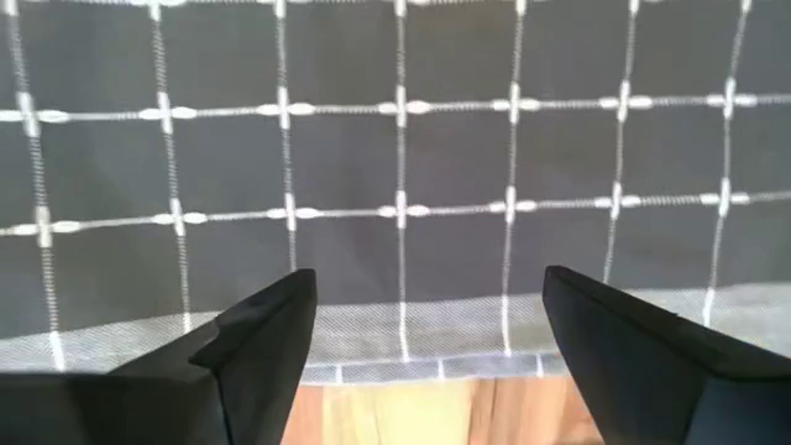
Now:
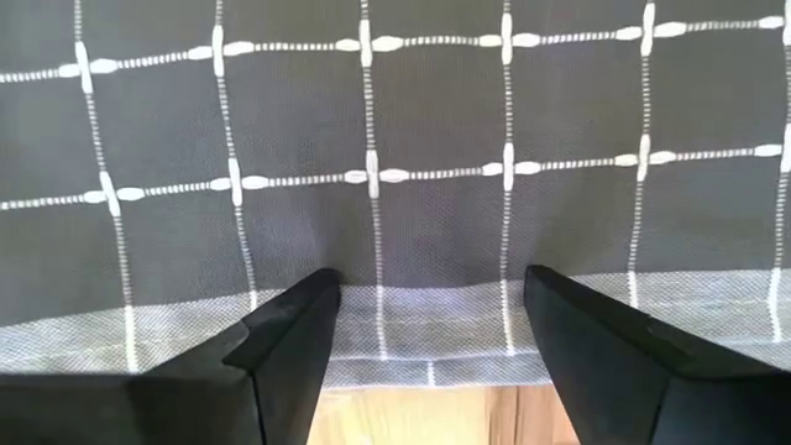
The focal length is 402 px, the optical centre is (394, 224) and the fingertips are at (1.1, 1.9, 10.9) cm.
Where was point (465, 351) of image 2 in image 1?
[471, 352]
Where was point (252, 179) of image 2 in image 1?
[305, 210]
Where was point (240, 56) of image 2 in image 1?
[304, 116]
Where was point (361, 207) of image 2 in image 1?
[390, 236]
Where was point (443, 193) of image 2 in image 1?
[457, 225]
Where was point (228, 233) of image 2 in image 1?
[280, 254]
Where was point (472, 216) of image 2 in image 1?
[481, 244]
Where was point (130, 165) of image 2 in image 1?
[199, 194]
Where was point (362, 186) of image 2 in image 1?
[392, 218]
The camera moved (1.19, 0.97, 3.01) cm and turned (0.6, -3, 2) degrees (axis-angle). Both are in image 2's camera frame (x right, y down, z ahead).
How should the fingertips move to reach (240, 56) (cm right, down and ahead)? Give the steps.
Same point in image 1: (304, 116)
Lens distortion: small
With the camera's turn undone = (304, 116) rotated by (-0.6, 3, -2) degrees = (322, 124)
Disparity in x = 322 - 240 = 82 px
Pixels from centre = 322 - 394 = -72 px
Depth = (focal length × move right - pixels from centre × move ahead) / disparity = (402 × 1.19 - (-72) × 3.01) / 82 = (478.38 - (-216.72)) / 82 = 695.1 / 82 = 8.5 cm
Right of the camera = (x - centre x) × depth / focal length = (240 - 394) × 8.5 / 402 = -3.3 cm
Down from the camera = (y - centre y) × depth / focal length = (56 - 224) × 8.5 / 402 = -3.6 cm
From the fingertips = (right, down, depth) - fingertips = (-3.3, -3.6, 8.5) - (1.1, 1.9, 10.9) = (-4.4, -5.5, -2.4) cm
Between the fingers? no
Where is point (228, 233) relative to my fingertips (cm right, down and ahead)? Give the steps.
Same point in image 1: (280, 254)
Lens distortion: small
With the camera's turn undone = (280, 254) rotated by (-0.6, 3, -2) degrees = (304, 261)
Disparity in x = 304 - 228 = 76 px
Pixels from centre = 304 - 394 = -90 px
Depth = (focal length × move right - pixels from centre × move ahead) / disparity = (402 × 1.19 - (-90) × 3.01) / 76 = (478.38 - (-270.9)) / 76 = 749.28 / 76 = 9.9 cm
Right of the camera = (x - centre x) × depth / focal length = (228 - 394) × 9.9 / 402 = -4.1 cm
Down from the camera = (y - centre y) × depth / focal length = (233 - 224) × 9.9 / 402 = 0.2 cm
From the fingertips = (right, down, depth) - fingertips = (-4.1, 0.2, 9.9) - (1.1, 1.9, 10.9) = (-5.2, -1.7, -1.0) cm
Between the fingers? no
